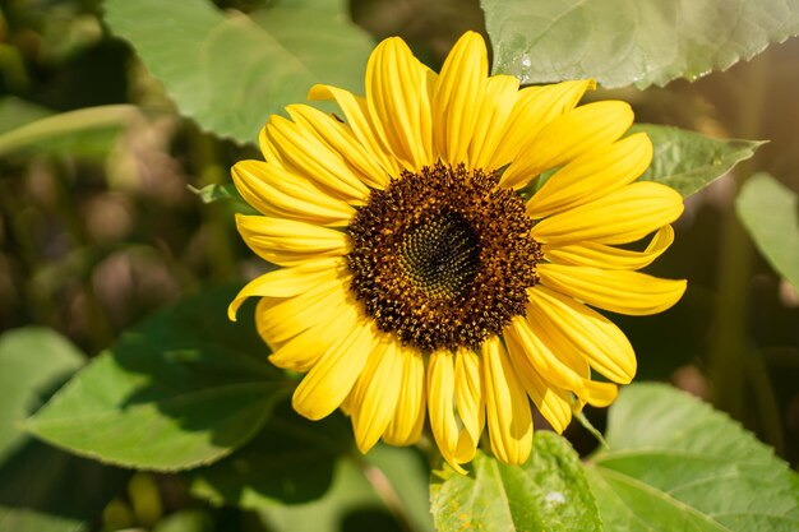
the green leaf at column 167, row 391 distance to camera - 48.2 centimeters
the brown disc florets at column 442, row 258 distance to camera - 43.9 centimeters
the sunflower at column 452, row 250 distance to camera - 44.0 centimeters
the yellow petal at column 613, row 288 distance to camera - 39.4 centimeters
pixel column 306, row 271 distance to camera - 41.6 centimeters
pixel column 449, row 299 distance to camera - 43.6 centimeters
